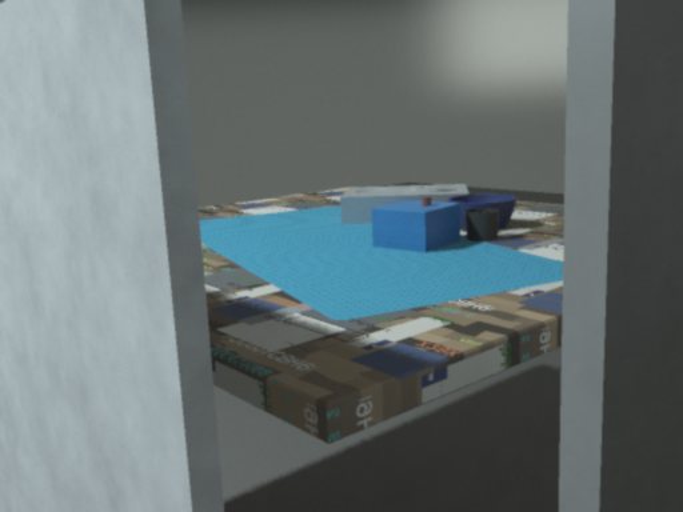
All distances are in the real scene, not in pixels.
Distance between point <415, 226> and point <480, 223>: 10 centimeters
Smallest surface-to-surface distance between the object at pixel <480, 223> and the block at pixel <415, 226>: 1 centimeter
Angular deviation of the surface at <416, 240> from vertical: 0°
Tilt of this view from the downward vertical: 78°
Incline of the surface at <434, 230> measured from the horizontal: 90°
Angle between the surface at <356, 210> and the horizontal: 90°
